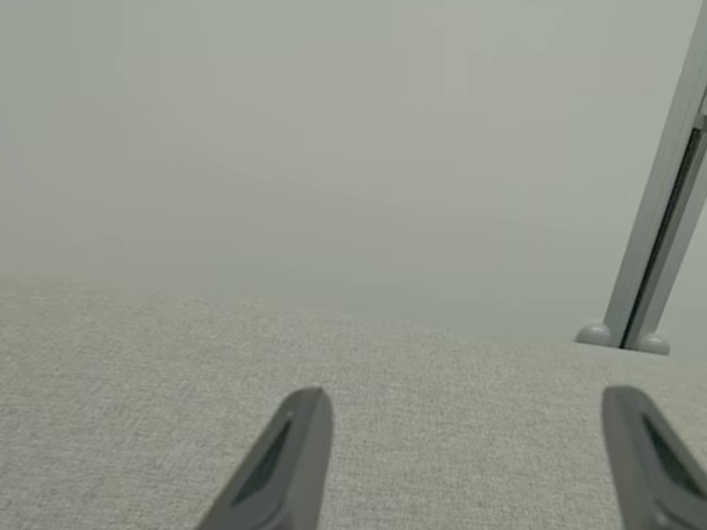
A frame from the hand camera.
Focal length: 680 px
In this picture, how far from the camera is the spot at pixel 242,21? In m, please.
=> 0.674 metres
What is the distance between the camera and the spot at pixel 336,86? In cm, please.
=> 68.3 centimetres
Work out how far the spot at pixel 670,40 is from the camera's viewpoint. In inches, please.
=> 24.7 inches
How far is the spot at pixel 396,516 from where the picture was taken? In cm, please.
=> 24.8 centimetres
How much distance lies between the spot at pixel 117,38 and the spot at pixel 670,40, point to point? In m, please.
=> 0.511 metres
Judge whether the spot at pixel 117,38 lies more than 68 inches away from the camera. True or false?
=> false
